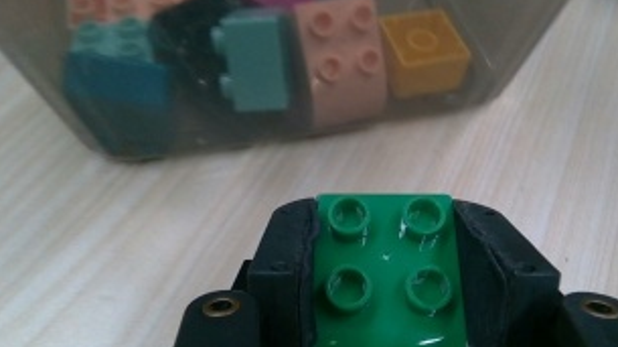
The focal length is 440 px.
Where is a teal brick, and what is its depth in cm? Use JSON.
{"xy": [250, 37], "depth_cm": 13.9}
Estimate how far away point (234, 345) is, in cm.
6.3
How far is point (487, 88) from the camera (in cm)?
19.7
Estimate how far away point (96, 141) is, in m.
0.167
